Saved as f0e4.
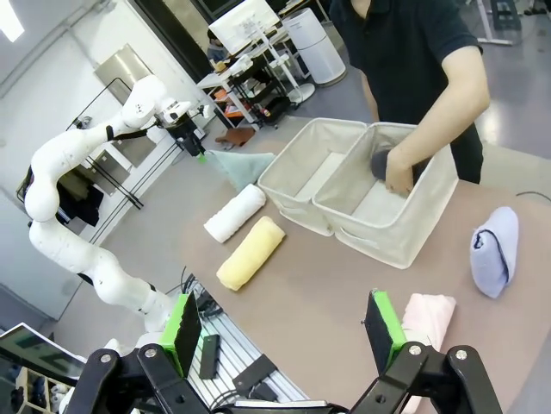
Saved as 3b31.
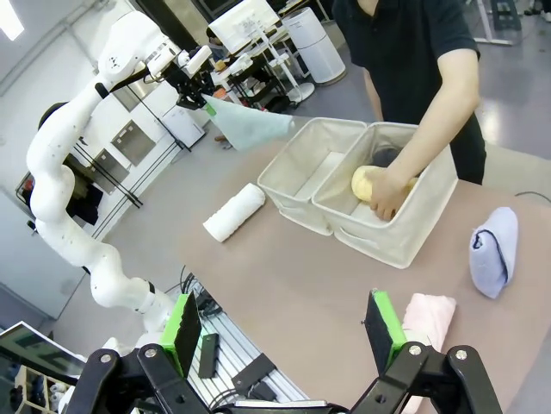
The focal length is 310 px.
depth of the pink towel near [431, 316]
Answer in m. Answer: 0.46 meters
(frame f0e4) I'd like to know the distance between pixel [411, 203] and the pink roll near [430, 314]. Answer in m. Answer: 0.21 meters
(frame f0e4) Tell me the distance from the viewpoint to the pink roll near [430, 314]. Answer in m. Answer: 0.47 meters
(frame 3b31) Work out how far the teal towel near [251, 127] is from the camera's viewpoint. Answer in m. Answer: 0.78 meters
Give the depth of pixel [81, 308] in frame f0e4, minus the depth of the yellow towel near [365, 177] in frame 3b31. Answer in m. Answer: 2.62 meters
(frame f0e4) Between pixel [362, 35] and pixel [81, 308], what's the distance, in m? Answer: 4.11 meters
